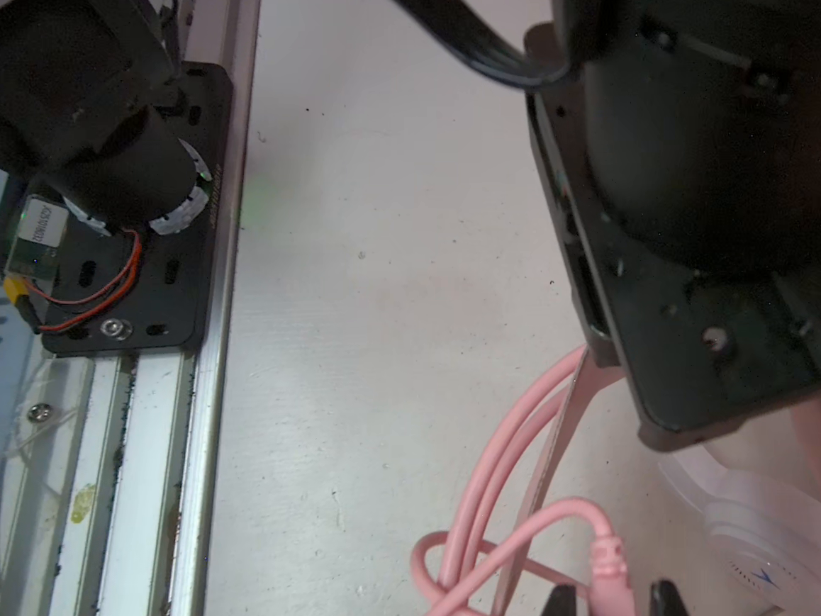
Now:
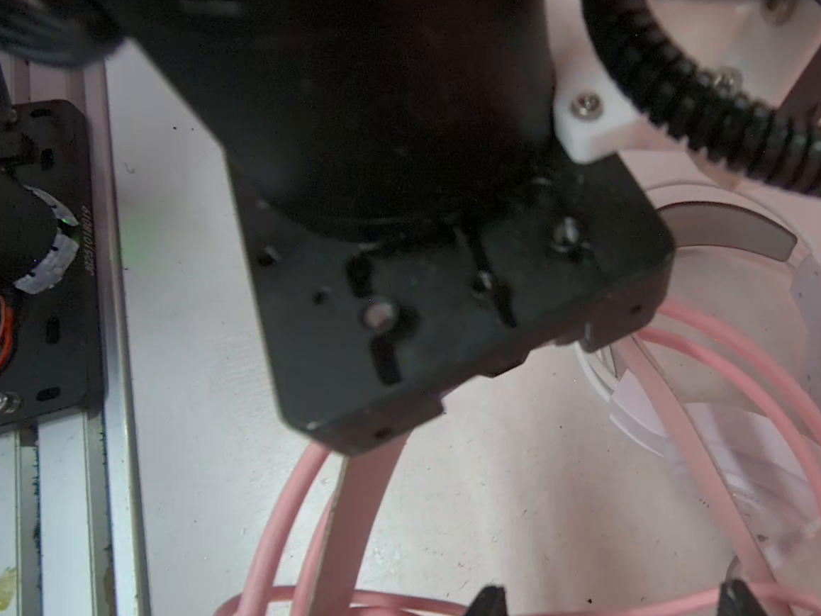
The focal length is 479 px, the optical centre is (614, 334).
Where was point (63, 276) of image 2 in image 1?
[190, 224]
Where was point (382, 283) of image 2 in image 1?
moved
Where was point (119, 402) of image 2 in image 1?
[214, 350]
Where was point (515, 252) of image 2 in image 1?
moved
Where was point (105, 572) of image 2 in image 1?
[174, 508]
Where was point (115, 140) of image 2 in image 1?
[253, 108]
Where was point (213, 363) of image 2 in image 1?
[305, 332]
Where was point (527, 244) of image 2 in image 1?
moved
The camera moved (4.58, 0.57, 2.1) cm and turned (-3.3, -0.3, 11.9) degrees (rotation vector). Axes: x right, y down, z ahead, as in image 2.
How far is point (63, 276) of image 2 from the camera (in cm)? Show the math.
Match in image 1: (190, 224)
Lens distortion: small
Without the rotation = (190, 224) rotated by (3.3, 0.3, -11.9) degrees = (174, 286)
Disparity in x = 174 - 63 = 111 px
Pixels from centre = 174 - 614 = -440 px
Depth = (focal length * move right - pixels from centre * move ahead) / disparity = (479 * 4.58 - (-440) * 2.1) / 111 = (2193.82 - (-924)) / 111 = 3117.82 / 111 = 28.1 cm
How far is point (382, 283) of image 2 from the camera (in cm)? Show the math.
Match in image 1: it moved, so can't triangulate
Depth: about 7.9 cm
